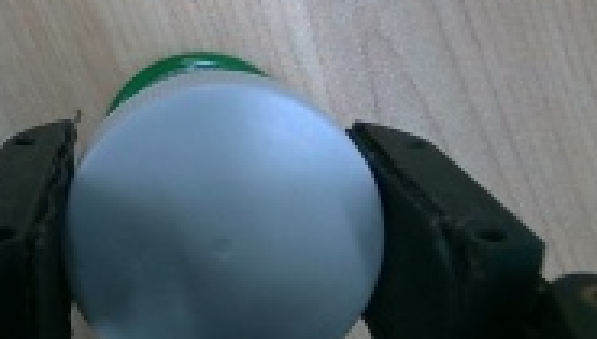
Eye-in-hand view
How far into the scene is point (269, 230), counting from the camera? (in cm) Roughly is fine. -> Approx. 8 cm
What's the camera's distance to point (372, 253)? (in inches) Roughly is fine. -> Approx. 4 in
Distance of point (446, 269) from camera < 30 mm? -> No
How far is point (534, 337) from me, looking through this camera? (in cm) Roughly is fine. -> Approx. 8 cm
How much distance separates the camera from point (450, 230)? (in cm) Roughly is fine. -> Approx. 8 cm
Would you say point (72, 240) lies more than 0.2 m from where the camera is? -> No
